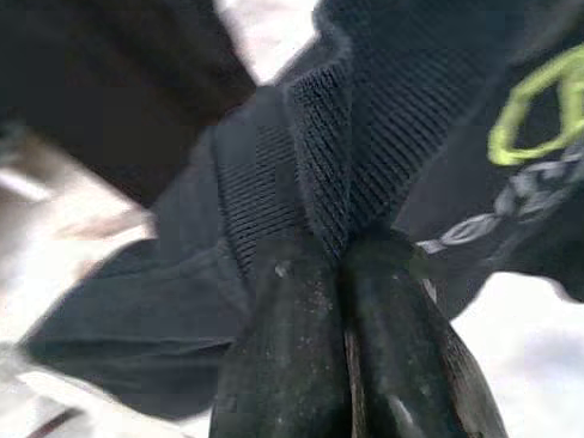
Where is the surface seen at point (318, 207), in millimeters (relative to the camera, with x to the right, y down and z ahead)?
(5, -2, 84)

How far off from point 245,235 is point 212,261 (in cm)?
1.7

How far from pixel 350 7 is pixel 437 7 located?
18mm

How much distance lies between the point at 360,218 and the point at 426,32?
0.040 meters

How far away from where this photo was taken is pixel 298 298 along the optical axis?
0.067 metres

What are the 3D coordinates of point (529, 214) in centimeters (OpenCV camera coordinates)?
(14.8, -0.2, 29.8)

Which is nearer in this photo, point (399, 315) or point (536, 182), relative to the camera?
point (399, 315)

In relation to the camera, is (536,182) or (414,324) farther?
(536,182)

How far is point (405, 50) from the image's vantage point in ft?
0.307

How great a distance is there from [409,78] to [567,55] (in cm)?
14.4

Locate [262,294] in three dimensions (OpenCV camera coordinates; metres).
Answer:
(-0.004, 0.011, 0.069)

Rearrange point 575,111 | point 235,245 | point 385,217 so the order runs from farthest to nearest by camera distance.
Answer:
1. point 575,111
2. point 235,245
3. point 385,217

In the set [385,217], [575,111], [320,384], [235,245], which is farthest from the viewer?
[575,111]

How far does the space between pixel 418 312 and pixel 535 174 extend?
23.0 cm

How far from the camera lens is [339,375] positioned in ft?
0.194

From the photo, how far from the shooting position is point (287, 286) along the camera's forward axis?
69mm

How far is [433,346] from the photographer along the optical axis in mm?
61

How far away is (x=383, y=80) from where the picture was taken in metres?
0.093

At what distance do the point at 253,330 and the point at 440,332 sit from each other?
2.5 centimetres

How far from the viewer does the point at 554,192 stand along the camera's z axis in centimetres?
28.7

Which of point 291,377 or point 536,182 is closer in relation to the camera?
point 291,377

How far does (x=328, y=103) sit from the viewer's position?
0.083 m

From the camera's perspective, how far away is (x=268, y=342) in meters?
0.061
